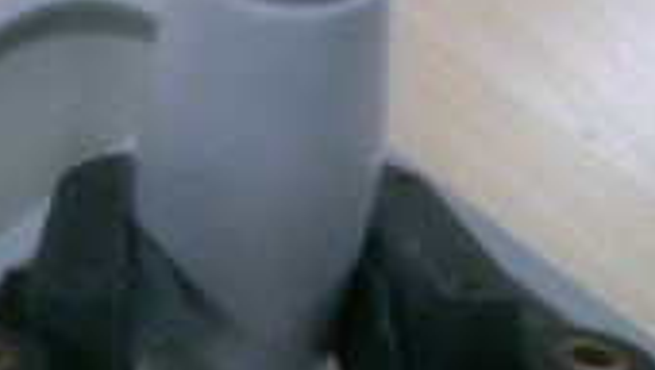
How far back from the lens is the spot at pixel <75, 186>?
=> 0.090 m
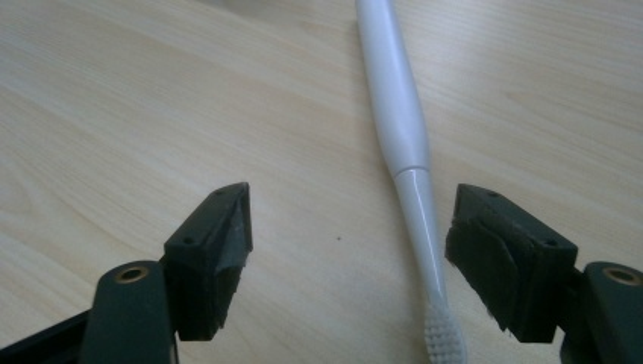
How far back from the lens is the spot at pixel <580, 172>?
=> 0.174 m
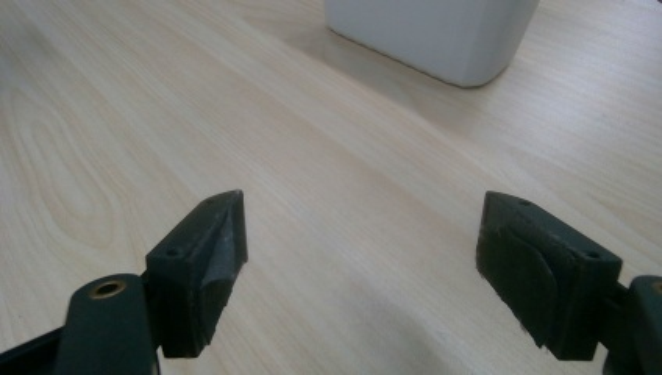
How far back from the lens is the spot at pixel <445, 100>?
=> 0.220 m
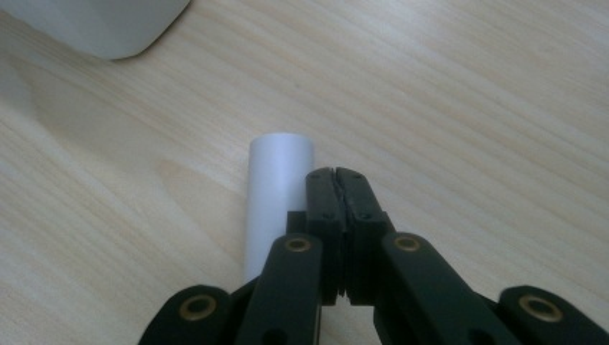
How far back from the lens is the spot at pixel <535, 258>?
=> 0.137 m
